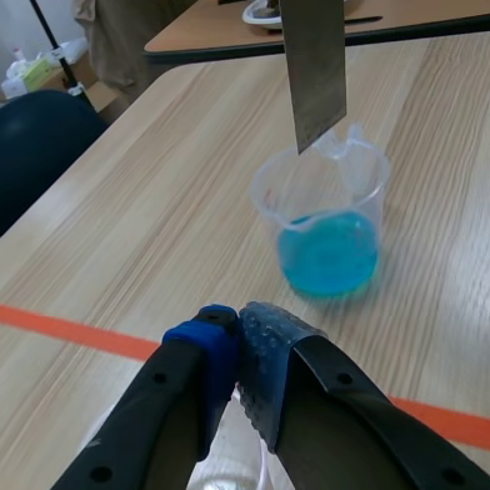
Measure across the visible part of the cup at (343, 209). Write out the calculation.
Actual size ≈ 7.7 cm
Edges: (274, 239), (384, 192)
Size in pixels = √((384 - 274)² + (239 - 192)²) = 120 px
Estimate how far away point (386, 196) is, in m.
0.433
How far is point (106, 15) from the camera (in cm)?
110.9
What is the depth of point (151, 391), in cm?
9.1
